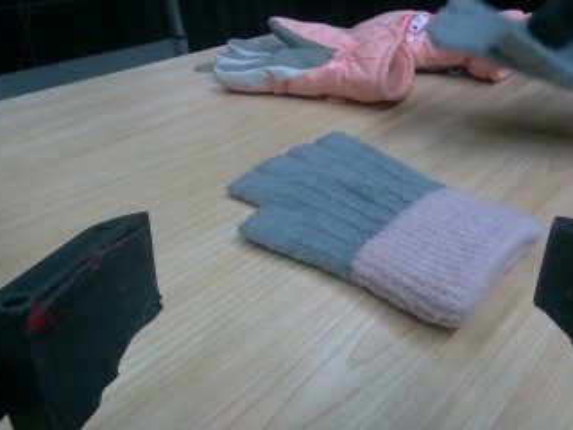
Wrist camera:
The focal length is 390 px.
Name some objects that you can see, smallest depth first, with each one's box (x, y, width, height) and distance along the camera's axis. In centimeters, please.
1. pink and gray glove: [213, 18, 202, 84], 35.5 cm
2. pink and gray glove: [353, 11, 177, 70], 40.9 cm

